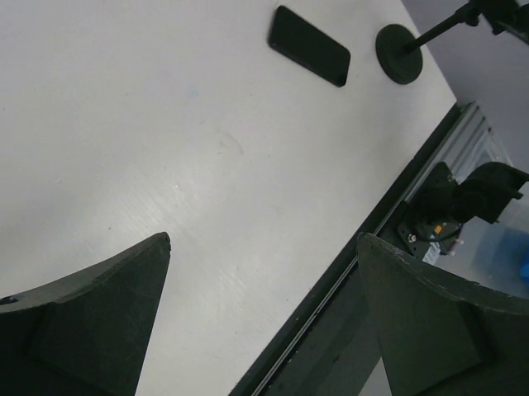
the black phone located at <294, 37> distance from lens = 481 mm
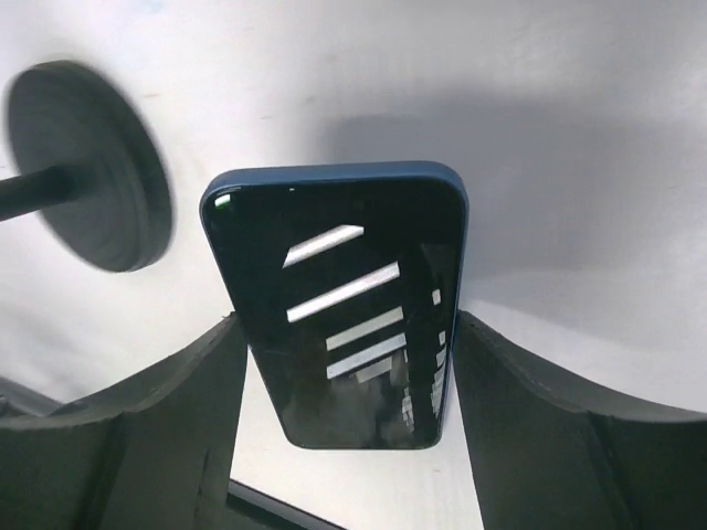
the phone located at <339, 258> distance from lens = 120 mm
